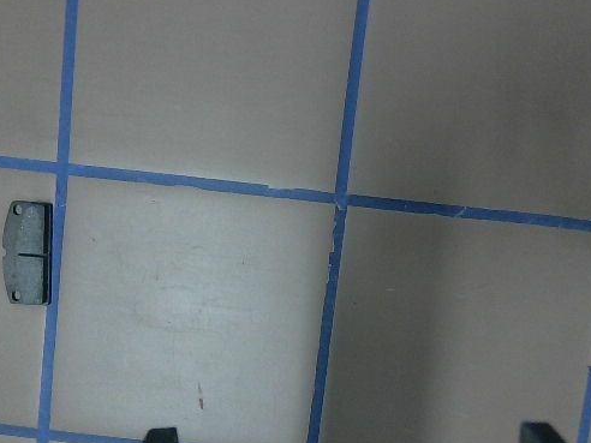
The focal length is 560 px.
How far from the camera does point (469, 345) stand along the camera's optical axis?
1.599 feet

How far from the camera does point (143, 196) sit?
0.483m

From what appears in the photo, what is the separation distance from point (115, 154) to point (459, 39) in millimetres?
306

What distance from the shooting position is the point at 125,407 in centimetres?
49.8

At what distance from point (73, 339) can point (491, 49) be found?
43.8cm

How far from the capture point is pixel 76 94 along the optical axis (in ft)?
1.566

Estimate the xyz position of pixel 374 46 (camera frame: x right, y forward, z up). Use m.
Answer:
(0.066, 0.469, 0.146)

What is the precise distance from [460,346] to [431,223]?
0.368ft

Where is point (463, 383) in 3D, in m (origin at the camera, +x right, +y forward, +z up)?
(0.149, 0.490, -0.144)

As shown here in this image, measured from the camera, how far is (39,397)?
498 mm

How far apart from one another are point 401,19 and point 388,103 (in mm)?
69

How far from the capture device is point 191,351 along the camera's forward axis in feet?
1.616

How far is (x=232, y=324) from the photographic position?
49.0 cm

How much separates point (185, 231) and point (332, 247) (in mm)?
128

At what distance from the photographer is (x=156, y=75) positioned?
475 mm

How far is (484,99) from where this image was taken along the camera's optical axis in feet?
1.545

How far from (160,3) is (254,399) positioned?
0.350m

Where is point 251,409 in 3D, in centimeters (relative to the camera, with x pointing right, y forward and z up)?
(-3.9, 49.6, -16.9)
